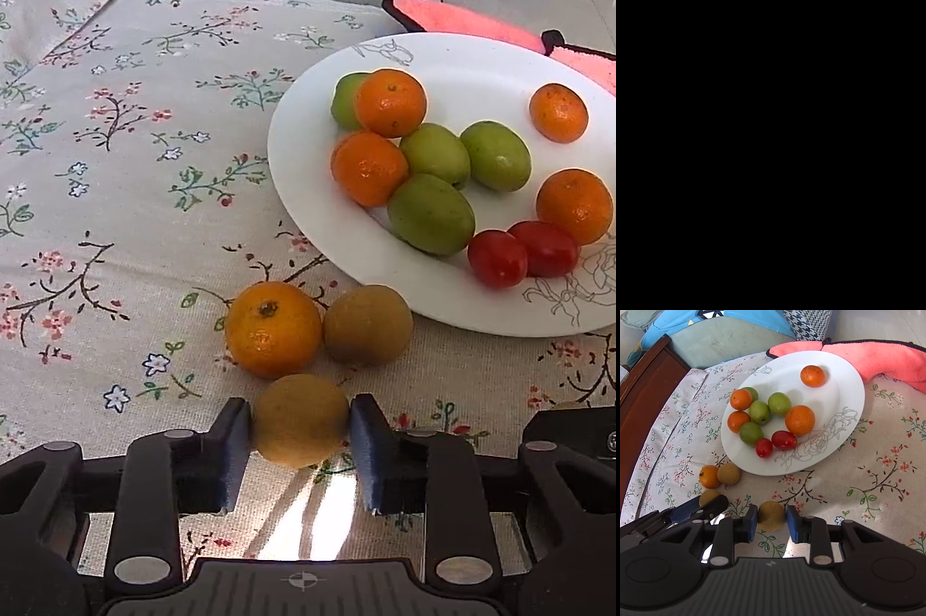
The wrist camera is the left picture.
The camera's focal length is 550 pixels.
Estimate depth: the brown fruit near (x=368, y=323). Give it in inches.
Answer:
6.9 in.
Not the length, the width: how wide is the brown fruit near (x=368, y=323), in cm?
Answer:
3.0 cm.
